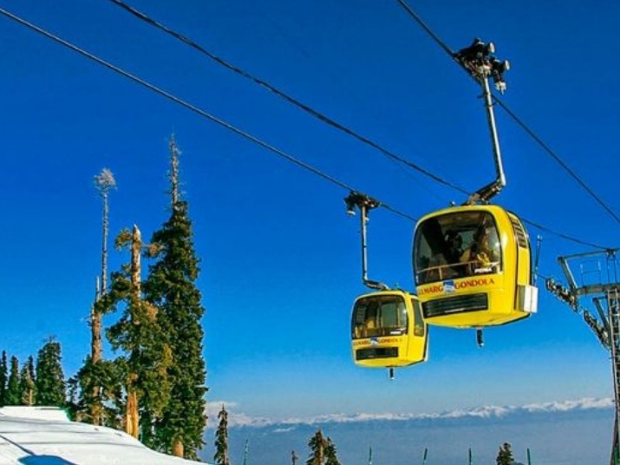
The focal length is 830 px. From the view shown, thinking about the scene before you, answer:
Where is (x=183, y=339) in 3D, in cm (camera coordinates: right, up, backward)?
(-611, -517, -3999)

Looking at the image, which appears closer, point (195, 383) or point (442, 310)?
point (442, 310)

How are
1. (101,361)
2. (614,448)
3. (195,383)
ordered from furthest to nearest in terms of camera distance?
(195,383), (101,361), (614,448)

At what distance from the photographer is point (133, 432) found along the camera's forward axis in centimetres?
3366

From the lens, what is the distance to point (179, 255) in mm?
39648

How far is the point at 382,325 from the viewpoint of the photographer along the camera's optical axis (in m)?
18.7

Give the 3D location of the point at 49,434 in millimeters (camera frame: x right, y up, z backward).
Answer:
(-4947, -3836, -15793)

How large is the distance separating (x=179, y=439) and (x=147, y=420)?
8.97ft

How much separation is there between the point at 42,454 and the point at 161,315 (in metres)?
23.8

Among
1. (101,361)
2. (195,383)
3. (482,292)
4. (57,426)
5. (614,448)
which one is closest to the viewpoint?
(482,292)

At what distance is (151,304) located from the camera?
35499 mm

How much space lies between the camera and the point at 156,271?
3891 cm

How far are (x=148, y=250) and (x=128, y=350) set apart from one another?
582cm

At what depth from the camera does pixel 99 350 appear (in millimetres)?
34744

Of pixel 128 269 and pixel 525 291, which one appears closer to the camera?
pixel 525 291

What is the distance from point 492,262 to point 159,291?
92.2ft

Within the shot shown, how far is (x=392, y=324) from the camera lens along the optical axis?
18.6 m

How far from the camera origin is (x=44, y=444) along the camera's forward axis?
47.7ft

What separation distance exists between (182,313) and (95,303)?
640 cm

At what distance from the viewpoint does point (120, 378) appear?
3376cm

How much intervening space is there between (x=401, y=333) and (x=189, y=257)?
23.0 meters

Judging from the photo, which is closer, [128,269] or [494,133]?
[494,133]

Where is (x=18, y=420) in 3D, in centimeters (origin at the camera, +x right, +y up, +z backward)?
(-614, -396, -1752)
